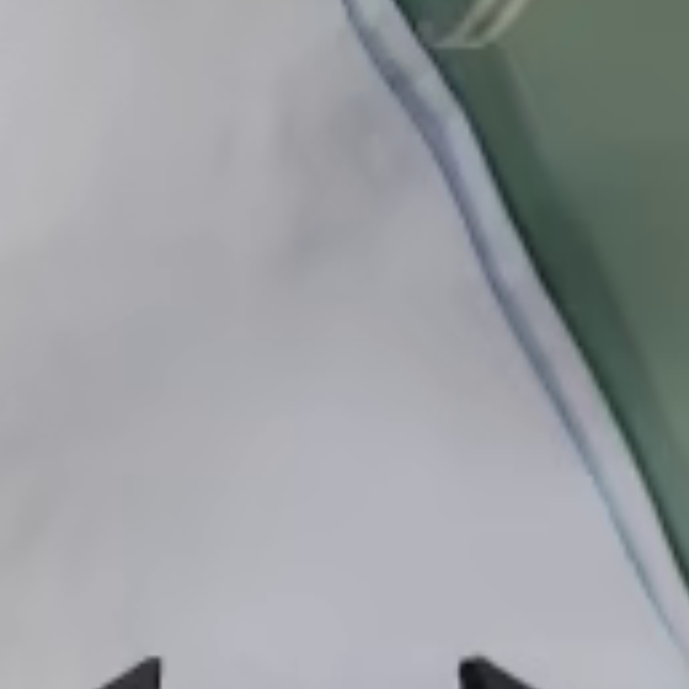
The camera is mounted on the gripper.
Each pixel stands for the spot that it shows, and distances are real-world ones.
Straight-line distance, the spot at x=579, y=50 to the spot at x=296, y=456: 11.2 centimeters.
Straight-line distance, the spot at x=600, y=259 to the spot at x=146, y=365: 13.0 centimeters.
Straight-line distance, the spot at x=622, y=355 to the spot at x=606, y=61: 4.8 centimeters.
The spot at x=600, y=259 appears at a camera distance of 20.8 centimeters.
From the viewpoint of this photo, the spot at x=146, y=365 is 29.8 centimeters away.
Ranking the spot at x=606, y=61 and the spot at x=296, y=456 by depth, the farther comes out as the spot at x=296, y=456.
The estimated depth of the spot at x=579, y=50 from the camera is 20.1 centimeters.
